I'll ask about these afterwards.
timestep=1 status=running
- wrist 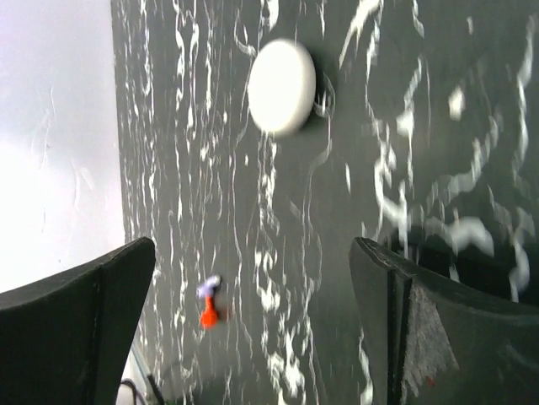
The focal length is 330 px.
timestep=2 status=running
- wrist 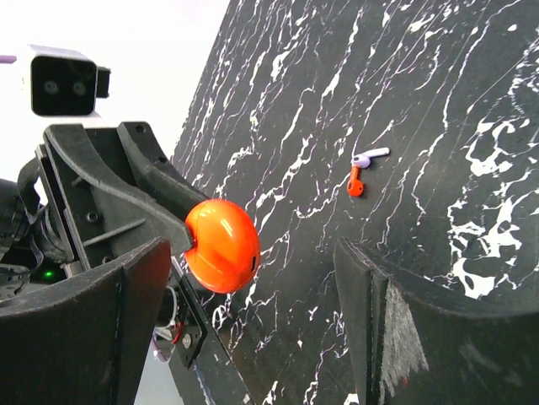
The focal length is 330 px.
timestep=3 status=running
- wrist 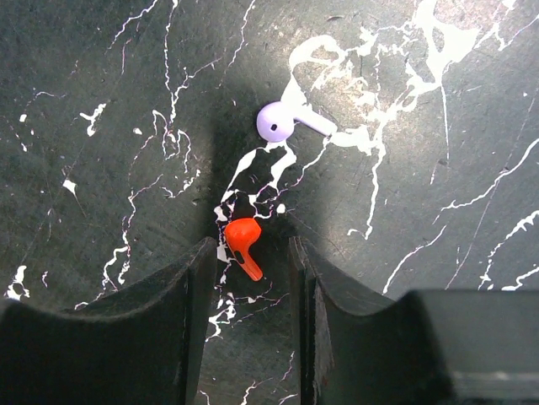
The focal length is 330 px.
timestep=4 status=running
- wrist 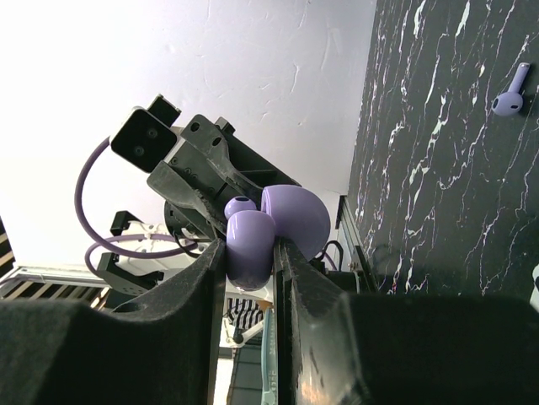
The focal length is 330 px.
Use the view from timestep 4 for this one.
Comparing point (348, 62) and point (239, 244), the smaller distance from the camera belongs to point (239, 244).
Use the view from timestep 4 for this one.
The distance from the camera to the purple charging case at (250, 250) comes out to one hundred twenty-eight millimetres.
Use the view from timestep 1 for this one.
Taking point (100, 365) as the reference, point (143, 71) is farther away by three hundred eighty-two millimetres.
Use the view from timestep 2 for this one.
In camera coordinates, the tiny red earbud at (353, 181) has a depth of three hundred two millimetres.
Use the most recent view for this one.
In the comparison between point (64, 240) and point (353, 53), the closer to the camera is point (353, 53).
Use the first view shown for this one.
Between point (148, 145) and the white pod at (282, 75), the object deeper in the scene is point (148, 145).
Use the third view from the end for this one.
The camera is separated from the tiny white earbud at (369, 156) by three hundred five millimetres.
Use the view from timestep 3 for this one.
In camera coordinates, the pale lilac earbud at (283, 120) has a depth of one hundred thirty-two millimetres.
